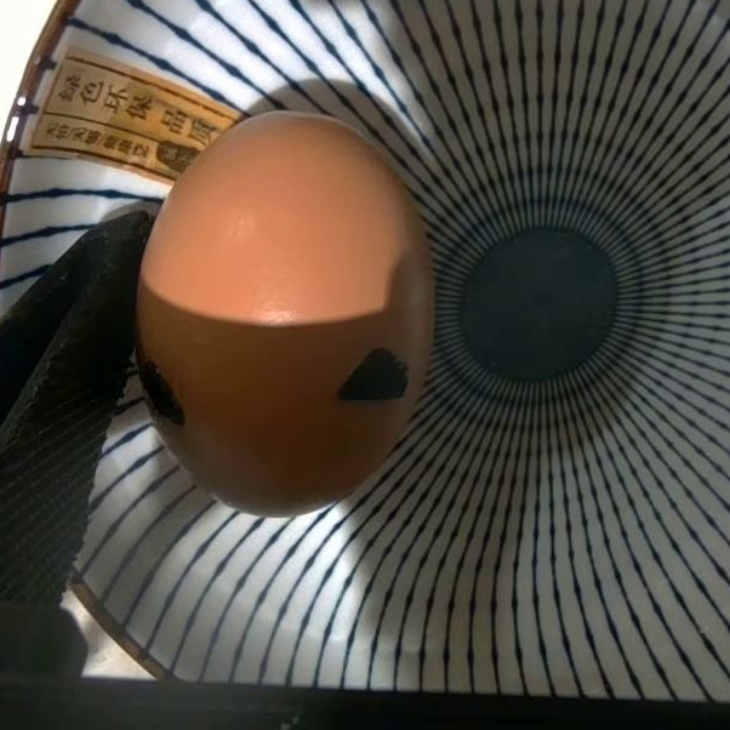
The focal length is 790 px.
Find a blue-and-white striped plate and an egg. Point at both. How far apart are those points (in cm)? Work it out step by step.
Blue-and-white striped plate: at (671, 58), depth: about 13.5 cm
Egg: at (283, 297), depth: about 9.5 cm
Difference in the image plane: about 7.4 cm
Depth difference = 13.5 - 9.5 = 4.0 cm
Distance = sqrt(difference in the image plane^2 + depth difference^2) = sqrt(7.4^2 + 4.0^2) = 8.4 cm
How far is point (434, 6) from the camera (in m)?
0.126
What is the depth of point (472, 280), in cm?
14.6
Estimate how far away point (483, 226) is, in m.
0.142
